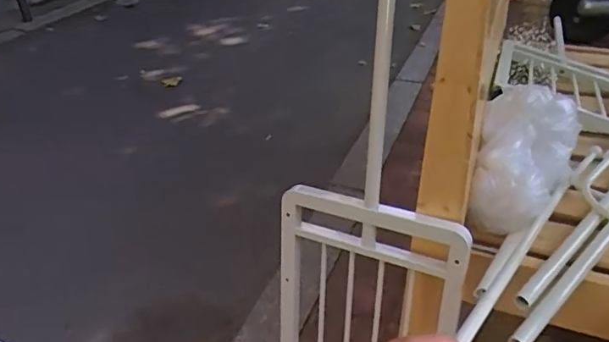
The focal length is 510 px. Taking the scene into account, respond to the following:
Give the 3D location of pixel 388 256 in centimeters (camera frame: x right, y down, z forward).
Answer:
(15.1, 15.4, 92.8)

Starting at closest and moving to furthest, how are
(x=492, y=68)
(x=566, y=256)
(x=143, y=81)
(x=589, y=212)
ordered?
(x=566, y=256) < (x=589, y=212) < (x=492, y=68) < (x=143, y=81)

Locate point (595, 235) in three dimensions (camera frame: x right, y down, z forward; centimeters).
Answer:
(52.3, 11.7, 93.0)

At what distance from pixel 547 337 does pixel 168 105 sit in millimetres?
1942

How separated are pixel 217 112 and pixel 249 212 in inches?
29.64

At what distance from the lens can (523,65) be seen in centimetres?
144.6

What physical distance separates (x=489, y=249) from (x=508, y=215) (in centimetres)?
7.0

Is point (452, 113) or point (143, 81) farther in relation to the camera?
point (143, 81)

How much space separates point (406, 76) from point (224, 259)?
147.2cm

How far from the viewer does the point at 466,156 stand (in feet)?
2.661

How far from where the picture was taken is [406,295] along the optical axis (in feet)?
3.061

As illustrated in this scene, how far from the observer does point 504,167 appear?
943 mm

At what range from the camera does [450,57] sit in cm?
73.8

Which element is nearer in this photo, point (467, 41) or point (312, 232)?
point (467, 41)

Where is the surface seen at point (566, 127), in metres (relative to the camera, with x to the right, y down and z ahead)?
(0.547, -0.091, 1.072)

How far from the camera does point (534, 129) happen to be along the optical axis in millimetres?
1026

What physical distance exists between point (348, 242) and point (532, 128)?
0.439 metres

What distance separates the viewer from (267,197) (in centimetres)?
176.6

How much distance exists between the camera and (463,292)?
895 millimetres

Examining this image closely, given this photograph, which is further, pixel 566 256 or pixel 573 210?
pixel 573 210

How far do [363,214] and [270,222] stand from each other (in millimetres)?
917

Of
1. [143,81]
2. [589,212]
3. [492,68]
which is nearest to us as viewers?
[589,212]

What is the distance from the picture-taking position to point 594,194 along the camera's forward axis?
102.8 cm
